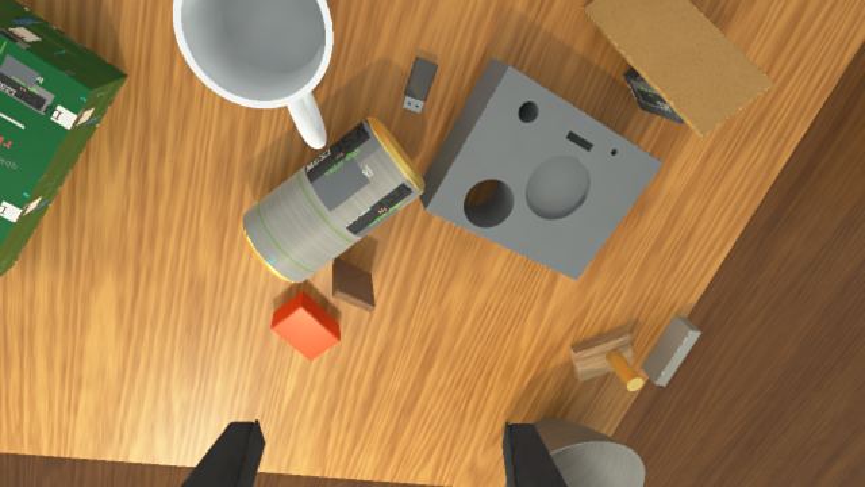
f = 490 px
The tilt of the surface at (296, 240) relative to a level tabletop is 8 deg.
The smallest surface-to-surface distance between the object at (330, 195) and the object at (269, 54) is 0.010 m.
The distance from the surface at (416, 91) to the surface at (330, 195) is 0.104 m.
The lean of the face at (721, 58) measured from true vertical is 48 deg.
